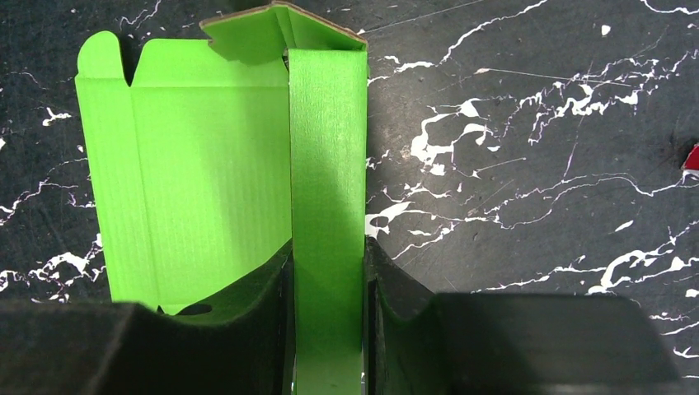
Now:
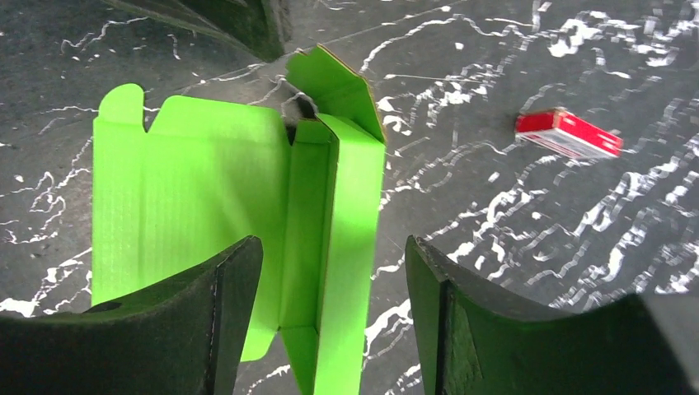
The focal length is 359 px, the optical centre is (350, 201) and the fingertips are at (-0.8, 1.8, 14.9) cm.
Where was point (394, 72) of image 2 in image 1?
[490, 66]
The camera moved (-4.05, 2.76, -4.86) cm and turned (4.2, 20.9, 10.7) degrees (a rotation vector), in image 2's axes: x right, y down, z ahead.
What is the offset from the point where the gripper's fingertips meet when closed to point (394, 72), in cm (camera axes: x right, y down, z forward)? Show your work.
Match in image 1: (490, 66)
Lens distortion: small
Corrected for the turn = (490, 66) rotated by (-4.2, -20.9, -10.7) degrees = (329, 92)
Disparity in x = 329 - 394 = -65 px
Pixels from centre = 329 - 350 = -21 px
Depth = (focal length × move right - pixels from centre × move ahead) / disparity = (359 × (-4.05) - (-21) × (-4.86)) / (-65) = (-1453.95 - 102.06) / (-65) = -1556.01 / (-65) = 23.9 cm
Right of the camera = (x - centre x) × depth / focal length = (394 - 350) × 23.9 / 359 = 2.9 cm
Down from the camera = (y - centre y) × depth / focal length = (72 - 201) × 23.9 / 359 = -8.6 cm
Offset = (right, down, depth) - fingertips = (2.9, -8.6, 23.9) - (-0.8, 1.8, 14.9) = (3.7, -10.4, 9.0) cm
Between the fingers? no
